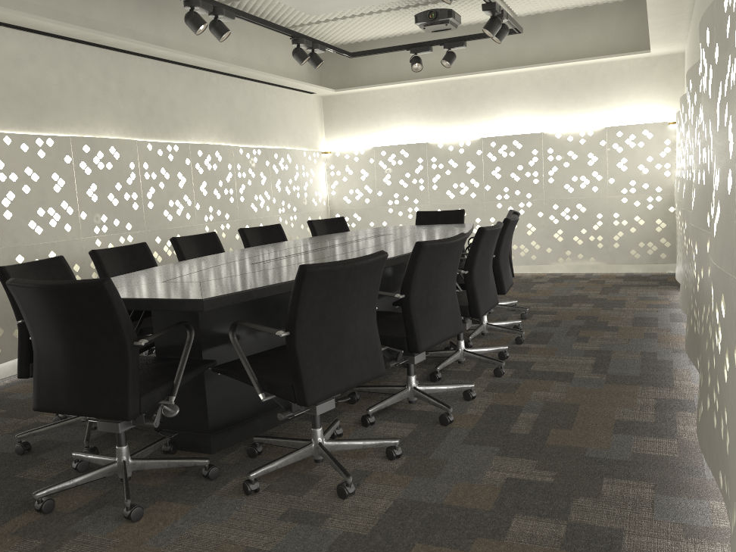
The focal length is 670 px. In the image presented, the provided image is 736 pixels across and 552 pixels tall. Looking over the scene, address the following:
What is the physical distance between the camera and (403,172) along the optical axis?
23.6 feet

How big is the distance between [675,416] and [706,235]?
0.80 meters

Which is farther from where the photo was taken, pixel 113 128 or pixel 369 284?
pixel 113 128

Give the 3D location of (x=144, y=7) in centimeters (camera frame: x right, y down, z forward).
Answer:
(-166, -198, 497)

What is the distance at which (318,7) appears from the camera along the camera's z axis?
438 cm

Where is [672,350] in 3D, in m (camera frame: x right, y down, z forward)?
(1.66, 0.40, 3.65)

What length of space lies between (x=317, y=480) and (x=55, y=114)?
3171 millimetres

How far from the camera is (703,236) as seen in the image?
2355 mm

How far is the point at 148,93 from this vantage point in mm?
5016

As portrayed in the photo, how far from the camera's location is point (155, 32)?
16.7 feet

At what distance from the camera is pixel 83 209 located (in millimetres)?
4374

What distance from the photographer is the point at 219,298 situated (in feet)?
7.09

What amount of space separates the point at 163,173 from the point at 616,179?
410 centimetres

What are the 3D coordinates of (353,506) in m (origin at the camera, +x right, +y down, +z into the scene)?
(-0.04, 0.71, 2.08)

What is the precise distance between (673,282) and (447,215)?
6.94ft

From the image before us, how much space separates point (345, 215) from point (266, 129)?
145 cm

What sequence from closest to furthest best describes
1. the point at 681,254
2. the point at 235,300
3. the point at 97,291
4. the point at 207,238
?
1. the point at 97,291
2. the point at 235,300
3. the point at 207,238
4. the point at 681,254

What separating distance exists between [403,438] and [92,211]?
2.89 metres

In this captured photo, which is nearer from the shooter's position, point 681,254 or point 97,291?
point 97,291

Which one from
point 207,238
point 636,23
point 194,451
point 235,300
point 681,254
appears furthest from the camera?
point 636,23

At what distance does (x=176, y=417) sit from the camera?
261 centimetres

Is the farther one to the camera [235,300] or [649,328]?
[649,328]

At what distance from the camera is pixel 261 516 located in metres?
2.05
